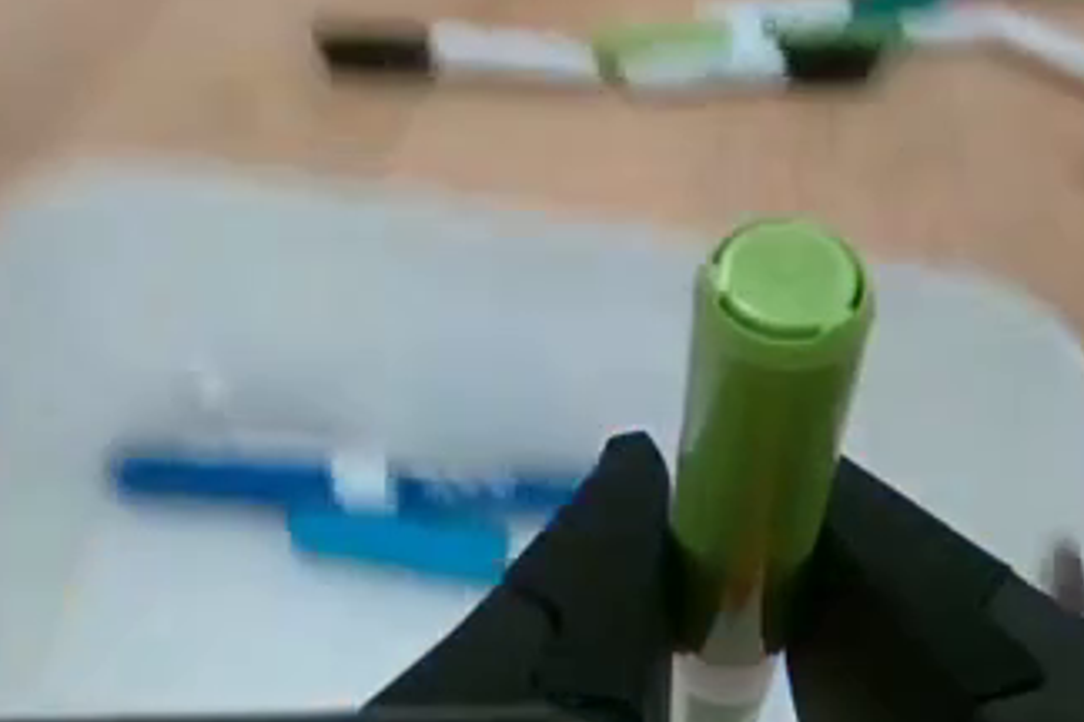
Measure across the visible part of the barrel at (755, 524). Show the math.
True span ≈ 1.1 cm
Edges: (670, 516), (816, 531)
Span in pixels = sqrt((816 - 670)^2 + (531 - 516)^2) = 147 px
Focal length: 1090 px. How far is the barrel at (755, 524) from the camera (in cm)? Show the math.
Depth = focal length * true span / span in pixels = 1090 * 1.1 / 147 = 8.2 cm
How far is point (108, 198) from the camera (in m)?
0.193
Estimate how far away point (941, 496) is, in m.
0.221
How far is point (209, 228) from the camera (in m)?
0.200
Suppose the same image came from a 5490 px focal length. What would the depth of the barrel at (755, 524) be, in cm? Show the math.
Depth = focal length * true span / span in pixels = 5490 * 1.1 / 147 = 41.1 cm
